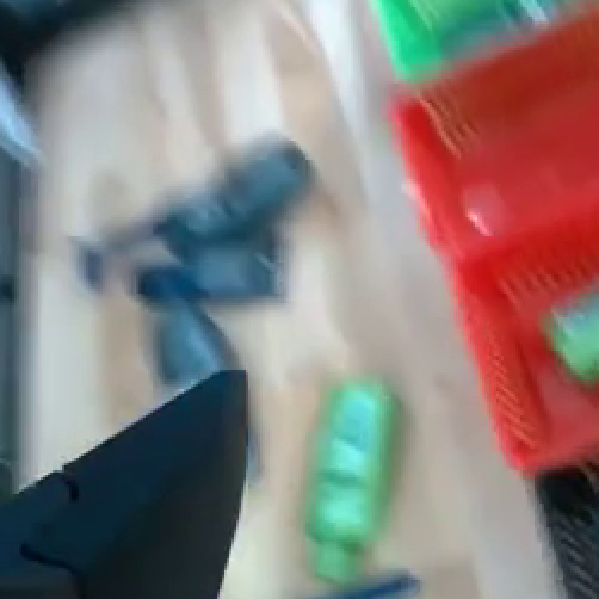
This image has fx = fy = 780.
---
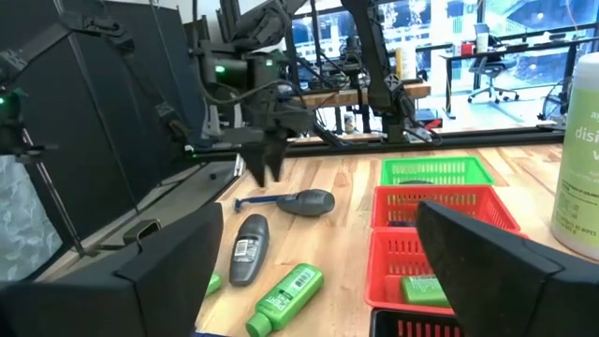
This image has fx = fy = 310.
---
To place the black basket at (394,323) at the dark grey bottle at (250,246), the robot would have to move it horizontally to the left in the image.
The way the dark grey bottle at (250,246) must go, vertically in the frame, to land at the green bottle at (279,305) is down.
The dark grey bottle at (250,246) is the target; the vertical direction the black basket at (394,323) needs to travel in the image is up.
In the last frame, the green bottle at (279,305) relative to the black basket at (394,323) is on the left.
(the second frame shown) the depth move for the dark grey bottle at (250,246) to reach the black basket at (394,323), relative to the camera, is closer
